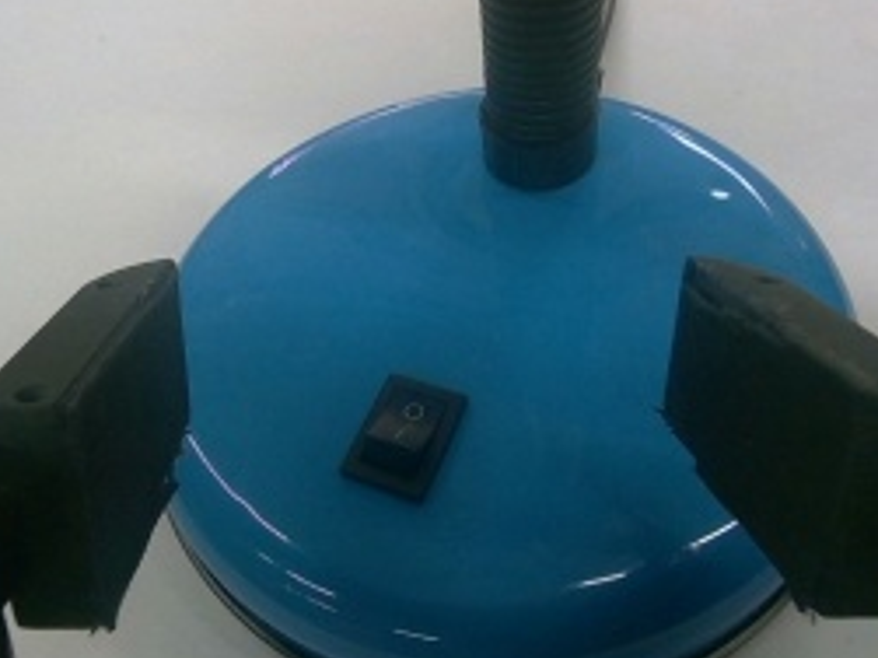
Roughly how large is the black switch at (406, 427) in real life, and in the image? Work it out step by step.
True size ~ 2.0 cm
Opposite edges: (381, 489), (424, 385)
Size in the image = sqrt((424 - 381)**2 + (489 - 385)**2) = 113 px
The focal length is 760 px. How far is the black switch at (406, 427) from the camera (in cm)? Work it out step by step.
Distance = focal length * true size / size in the image = 760 * 2.0 / 113 = 13.5 cm
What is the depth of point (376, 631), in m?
0.118
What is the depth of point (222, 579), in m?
0.133
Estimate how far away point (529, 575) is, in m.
0.116
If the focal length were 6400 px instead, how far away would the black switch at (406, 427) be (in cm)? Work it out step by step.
Distance = focal length * true size / size in the image = 6400 * 2.0 / 113 = 113.3 cm
